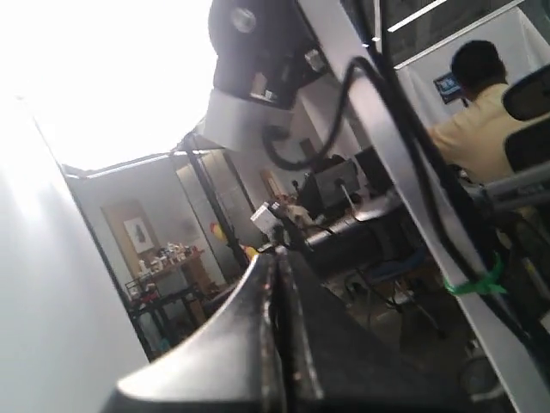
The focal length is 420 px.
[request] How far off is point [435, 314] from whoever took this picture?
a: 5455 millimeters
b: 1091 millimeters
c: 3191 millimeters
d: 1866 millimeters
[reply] c
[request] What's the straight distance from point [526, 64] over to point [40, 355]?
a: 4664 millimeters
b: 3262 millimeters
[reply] b
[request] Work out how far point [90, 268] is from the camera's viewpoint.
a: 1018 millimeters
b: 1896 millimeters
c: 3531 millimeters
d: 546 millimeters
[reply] a
